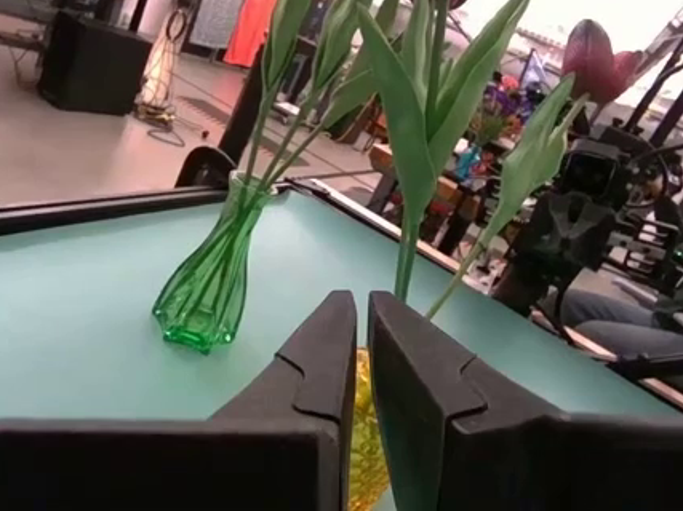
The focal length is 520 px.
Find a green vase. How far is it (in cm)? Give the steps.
Location: (199, 304)
Opposite edges: (186, 343), (243, 182)
Apparent size = sqrt((243 - 186)^2 + (343 - 182)^2) = 171 px
Actual size ≈ 12.6 cm
Distance = focal length * actual size / apparent size = 520 * 12.6 / 171 = 38.3 cm
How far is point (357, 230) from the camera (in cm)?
77.6
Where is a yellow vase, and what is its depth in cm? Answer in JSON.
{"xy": [370, 476], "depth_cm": 27.2}
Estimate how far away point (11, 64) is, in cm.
361.2
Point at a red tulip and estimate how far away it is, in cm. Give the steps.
Location: (605, 71)
Opposite edges: (566, 50), (629, 80)
Apparent size = sqrt((629 - 566)^2 + (80 - 50)^2) = 70 px
Actual size ≈ 4.3 cm
Distance = focal length * actual size / apparent size = 520 * 4.3 / 70 = 31.9 cm
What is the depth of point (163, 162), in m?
3.268
